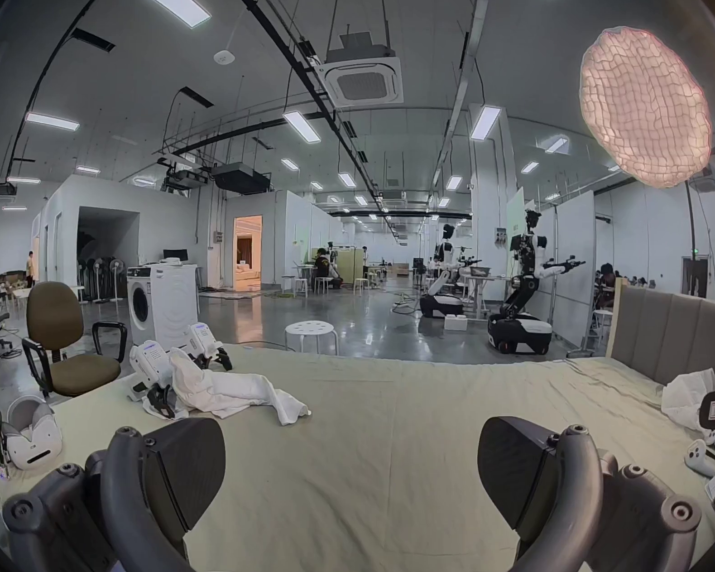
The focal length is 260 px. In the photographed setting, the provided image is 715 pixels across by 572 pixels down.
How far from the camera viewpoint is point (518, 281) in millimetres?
2443

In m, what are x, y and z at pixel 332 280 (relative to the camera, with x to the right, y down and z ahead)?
(-0.679, -0.163, 6.988)

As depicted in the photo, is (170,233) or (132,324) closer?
(132,324)

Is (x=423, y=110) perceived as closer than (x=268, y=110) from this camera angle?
No

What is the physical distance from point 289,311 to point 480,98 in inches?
247.18

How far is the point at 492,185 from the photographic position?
17.545 feet

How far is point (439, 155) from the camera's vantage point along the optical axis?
6.424 meters

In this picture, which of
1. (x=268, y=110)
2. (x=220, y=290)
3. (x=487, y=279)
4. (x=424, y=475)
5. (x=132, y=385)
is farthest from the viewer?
(x=220, y=290)

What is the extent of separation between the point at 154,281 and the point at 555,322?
4.664 meters

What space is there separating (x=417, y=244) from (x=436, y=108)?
12.325ft

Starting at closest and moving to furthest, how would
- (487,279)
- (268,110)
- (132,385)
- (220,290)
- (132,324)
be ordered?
(132,385)
(132,324)
(487,279)
(268,110)
(220,290)

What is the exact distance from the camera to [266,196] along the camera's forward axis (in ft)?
23.141

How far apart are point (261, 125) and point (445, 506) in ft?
18.887

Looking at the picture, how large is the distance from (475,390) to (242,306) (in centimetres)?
508.3

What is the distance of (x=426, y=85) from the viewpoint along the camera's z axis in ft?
14.202

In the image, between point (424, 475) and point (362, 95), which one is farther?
point (362, 95)

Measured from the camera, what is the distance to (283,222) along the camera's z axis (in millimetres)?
6837

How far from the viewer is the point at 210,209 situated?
6.645 metres

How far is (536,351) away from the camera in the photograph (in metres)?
2.219

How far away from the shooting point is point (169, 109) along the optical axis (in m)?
4.184

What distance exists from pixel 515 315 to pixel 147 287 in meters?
3.711

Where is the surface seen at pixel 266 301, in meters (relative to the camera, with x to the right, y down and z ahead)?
(-2.063, 0.337, 5.549)

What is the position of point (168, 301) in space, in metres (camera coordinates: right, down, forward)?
(-1.799, 0.128, 2.017)
